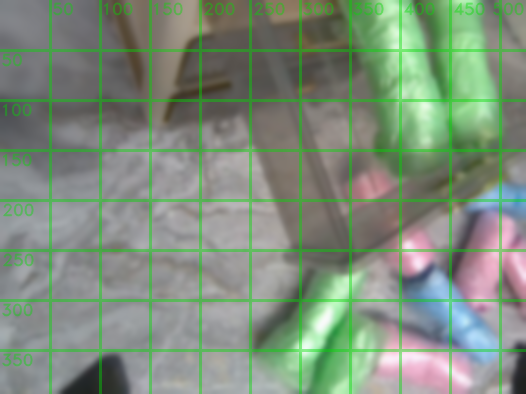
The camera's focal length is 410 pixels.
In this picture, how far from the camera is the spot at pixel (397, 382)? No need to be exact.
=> ~38 cm
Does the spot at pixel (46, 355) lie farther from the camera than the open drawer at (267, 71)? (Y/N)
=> Y
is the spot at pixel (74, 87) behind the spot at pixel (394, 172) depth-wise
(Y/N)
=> Y
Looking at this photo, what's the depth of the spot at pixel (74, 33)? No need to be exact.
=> ~34 cm
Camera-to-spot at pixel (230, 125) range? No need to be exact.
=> ~37 cm
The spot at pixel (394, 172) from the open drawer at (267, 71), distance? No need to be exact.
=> ~10 cm
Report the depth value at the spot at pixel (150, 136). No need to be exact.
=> ~35 cm
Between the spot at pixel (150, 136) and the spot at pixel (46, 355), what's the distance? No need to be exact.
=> ~16 cm
